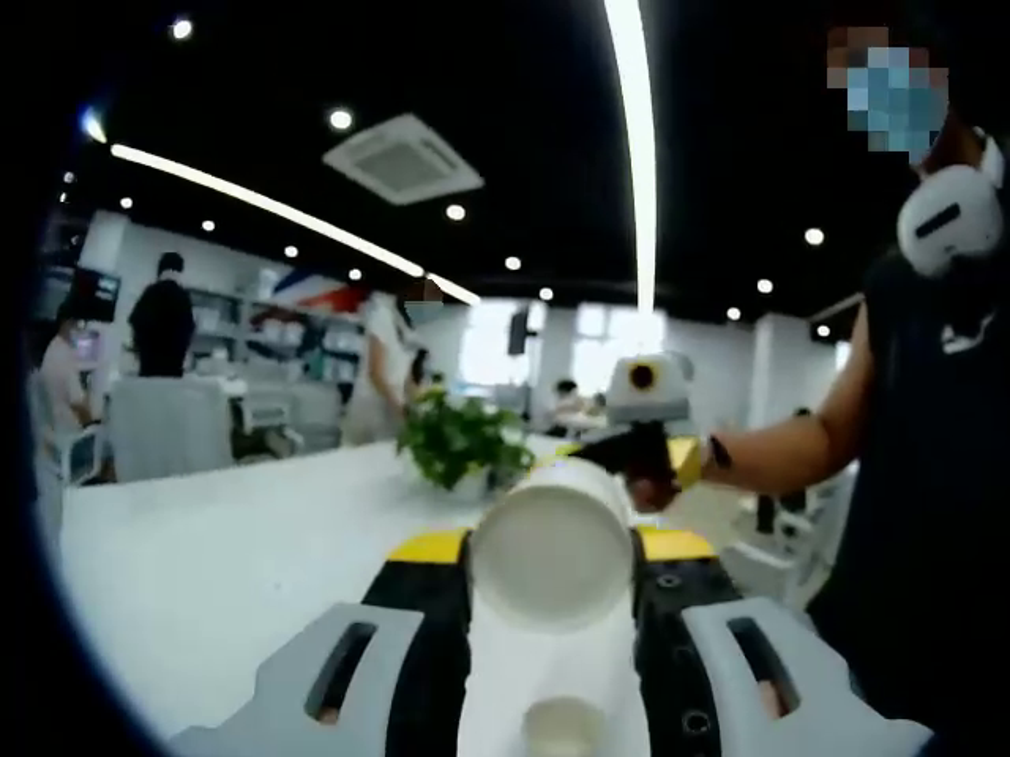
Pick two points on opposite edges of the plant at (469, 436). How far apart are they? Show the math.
Real span: about 24.8 cm
Endpoints: (449, 490), (482, 405)
Span in the image = sqrt((482 - 449)^2 + (490 - 405)^2) = 91 px
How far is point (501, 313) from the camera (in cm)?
617.1
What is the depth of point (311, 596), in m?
0.356
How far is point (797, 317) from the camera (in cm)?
414.7
